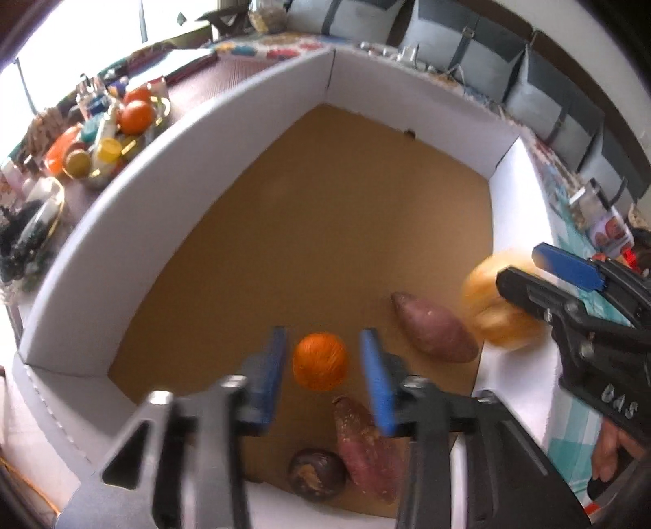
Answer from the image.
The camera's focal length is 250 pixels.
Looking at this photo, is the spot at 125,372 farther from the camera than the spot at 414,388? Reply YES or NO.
YES
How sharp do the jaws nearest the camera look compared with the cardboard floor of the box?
Blurrier, out of focus
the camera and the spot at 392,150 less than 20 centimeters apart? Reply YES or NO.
NO
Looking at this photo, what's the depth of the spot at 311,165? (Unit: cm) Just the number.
25.8
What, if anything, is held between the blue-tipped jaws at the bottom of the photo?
Nothing is held between those jaws.
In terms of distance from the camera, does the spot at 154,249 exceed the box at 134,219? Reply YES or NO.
YES
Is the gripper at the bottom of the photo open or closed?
Open
